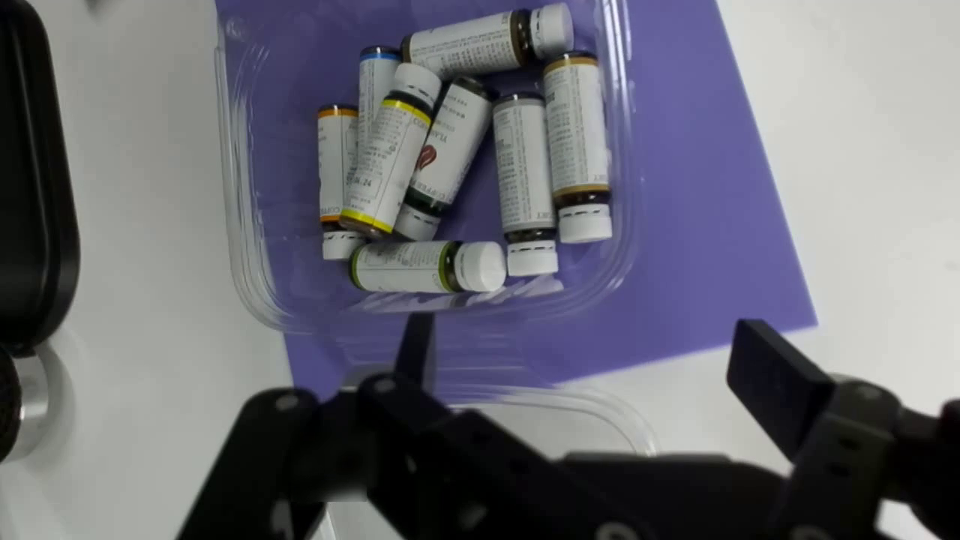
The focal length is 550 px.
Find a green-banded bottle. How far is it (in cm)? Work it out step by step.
Location: (404, 267)
Edges: (428, 293), (429, 241)
Size in the image = sqrt((429 - 428)**2 + (293 - 241)**2) = 52 px
Actual size ~ 2.4 cm
Distance from the camera = focal length * actual size / size in the image = 550 * 2.4 / 52 = 25.4 cm
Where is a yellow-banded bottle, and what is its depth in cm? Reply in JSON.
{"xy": [390, 162], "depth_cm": 24.3}
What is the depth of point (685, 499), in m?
0.087
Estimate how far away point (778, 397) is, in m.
0.135
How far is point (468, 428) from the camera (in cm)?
9.4
